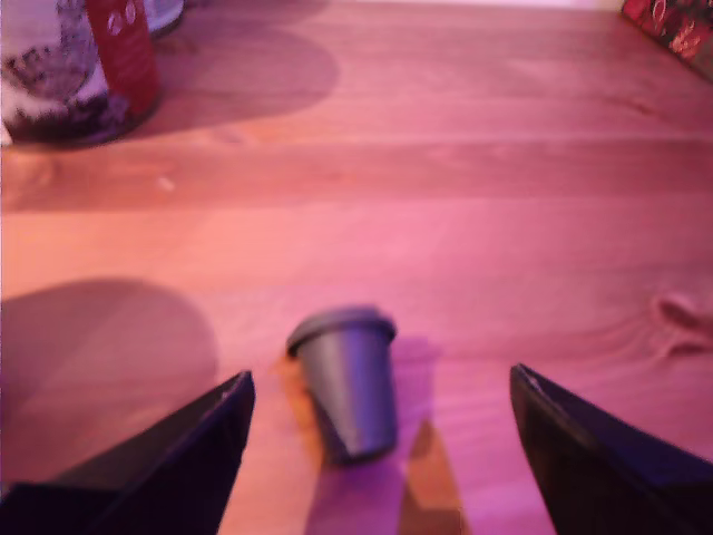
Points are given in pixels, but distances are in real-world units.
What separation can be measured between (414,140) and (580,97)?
131 millimetres

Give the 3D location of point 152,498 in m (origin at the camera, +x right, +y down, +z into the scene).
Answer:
(-0.033, 0.036, 0.081)

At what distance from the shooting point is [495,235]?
234 millimetres

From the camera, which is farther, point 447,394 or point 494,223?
point 494,223

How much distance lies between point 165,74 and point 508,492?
0.284 m

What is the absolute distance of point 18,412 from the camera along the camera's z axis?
0.520ft

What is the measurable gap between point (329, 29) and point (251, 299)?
9.74 inches

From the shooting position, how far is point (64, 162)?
239mm

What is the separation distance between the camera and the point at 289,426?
16.4 centimetres

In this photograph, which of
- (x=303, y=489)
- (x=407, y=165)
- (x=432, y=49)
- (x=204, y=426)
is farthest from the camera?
(x=432, y=49)

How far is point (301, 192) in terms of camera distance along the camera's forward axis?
24.2 centimetres

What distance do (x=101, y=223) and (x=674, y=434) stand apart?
0.236m

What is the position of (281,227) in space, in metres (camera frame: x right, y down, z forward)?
(-0.035, -0.019, 0.224)

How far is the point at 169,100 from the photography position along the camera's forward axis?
0.922 feet

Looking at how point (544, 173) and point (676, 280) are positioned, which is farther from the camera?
point (544, 173)

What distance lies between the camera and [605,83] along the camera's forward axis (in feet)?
1.136

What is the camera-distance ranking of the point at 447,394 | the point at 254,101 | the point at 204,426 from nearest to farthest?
the point at 204,426 < the point at 447,394 < the point at 254,101

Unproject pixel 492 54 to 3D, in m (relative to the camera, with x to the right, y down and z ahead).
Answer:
(0.095, -0.155, 0.360)

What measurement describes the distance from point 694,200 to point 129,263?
27.9 centimetres

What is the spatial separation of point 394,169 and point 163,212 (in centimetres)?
11.4

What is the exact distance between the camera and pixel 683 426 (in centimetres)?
17.8

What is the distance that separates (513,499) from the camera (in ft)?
0.510

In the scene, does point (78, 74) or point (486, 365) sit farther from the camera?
point (78, 74)
